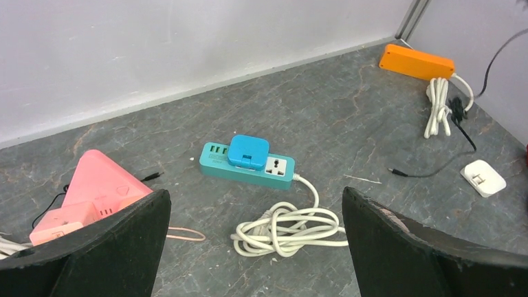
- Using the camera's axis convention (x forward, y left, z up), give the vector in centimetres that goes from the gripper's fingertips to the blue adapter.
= (33.3, 2.4, 1.2)
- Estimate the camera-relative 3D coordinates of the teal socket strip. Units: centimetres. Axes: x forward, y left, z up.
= (48.9, -2.3, -3.2)
